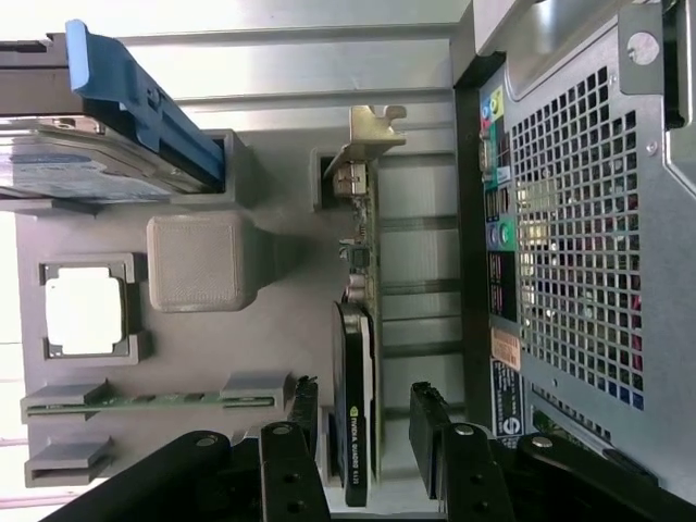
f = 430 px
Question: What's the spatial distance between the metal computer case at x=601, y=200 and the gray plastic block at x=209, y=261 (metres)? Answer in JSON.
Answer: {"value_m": 0.129}

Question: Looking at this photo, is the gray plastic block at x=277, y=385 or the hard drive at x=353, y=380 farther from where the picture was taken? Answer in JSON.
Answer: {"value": "gray plastic block"}

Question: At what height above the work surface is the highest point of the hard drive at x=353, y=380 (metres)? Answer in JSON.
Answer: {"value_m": 0.080}

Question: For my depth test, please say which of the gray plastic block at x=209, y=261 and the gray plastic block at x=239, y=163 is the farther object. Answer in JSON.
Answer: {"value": "gray plastic block at x=239, y=163"}

